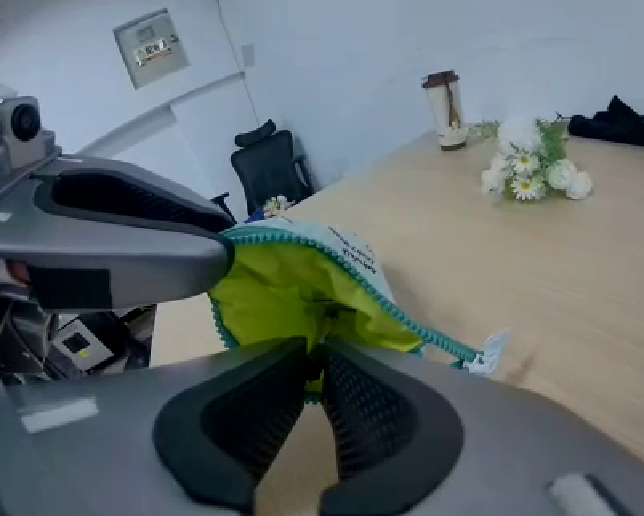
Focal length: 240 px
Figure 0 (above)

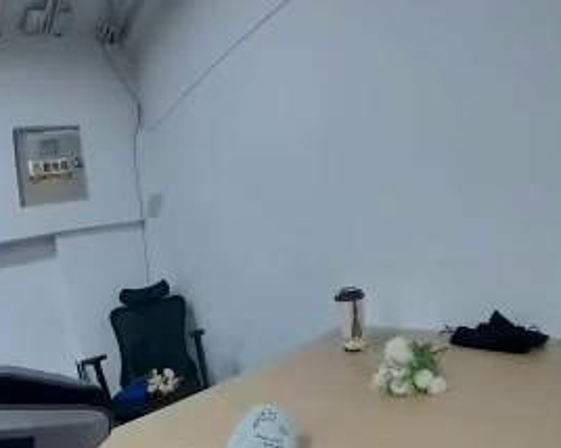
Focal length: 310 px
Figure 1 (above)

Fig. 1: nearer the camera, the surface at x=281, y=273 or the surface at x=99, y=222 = The surface at x=281, y=273
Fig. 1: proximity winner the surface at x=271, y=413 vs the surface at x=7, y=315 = The surface at x=271, y=413
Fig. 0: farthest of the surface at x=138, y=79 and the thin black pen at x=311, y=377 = The surface at x=138, y=79
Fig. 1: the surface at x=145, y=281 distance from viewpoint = 2310mm
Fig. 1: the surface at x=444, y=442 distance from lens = 407mm
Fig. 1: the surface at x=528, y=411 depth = 436mm
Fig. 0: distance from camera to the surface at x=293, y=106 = 1487mm
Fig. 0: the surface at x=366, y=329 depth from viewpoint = 119mm
